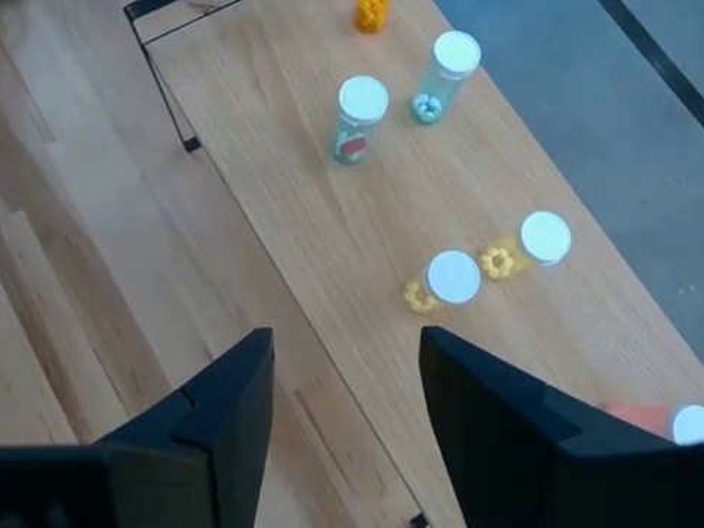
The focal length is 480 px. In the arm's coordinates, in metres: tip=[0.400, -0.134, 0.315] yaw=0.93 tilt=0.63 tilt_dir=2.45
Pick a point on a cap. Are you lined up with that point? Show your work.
Cap: pixel (452, 273)
Where the gripper would land, going straight down: (311, 382)
Offset right in the image ≈ 0.063 m
Offset up in the image ≈ 0.047 m
Image right, in the arm's axes = (cos(yaw), sin(yaw)) = (cos(0.93), sin(0.93)) = (0.598, 0.802)
Image up, in the arm's axes = (-sin(yaw), cos(yaw)) = (-0.802, 0.598)
Move = offset right × image right + offset up × image up = 0.063 × (0.598, 0.802) + 0.047 × (-0.802, 0.598) = (0.000, 0.079) m
Goal = tip + move = (0.400, -0.134) + (0.000, 0.079) = (0.400, -0.055) m
Length of the move = √(0.000² + 0.079²) = 0.079 m
Lined up (within 0.02 m)? 0.079 ≥ 0.02, so no
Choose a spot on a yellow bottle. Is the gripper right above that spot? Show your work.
Yellow bottle: pixel (374, 21)
Where the gripper would land, going straight down: (311, 382)
Offset right in the image ≈ 0.038 m
Offset up in the image ≈ 0.234 m
Image right, in the arm's axes = (cos(yaw), sin(yaw)) = (cos(0.93), sin(0.93)) = (0.598, 0.802)
Image up, in the arm's axes = (-sin(yaw), cos(yaw)) = (-0.802, 0.598)
Move = offset right × image right + offset up × image up = 0.038 × (0.598, 0.802) + 0.234 × (-0.802, 0.598) = (-0.165, 0.170) m
Goal = tip + move = (0.400, -0.134) + (-0.165, 0.170) = (0.235, 0.036) m
Length of the move = √((-0.165)² + 0.170²) = 0.237 m
Lined up (within 0.02 m)? 0.237 ≥ 0.02, so no
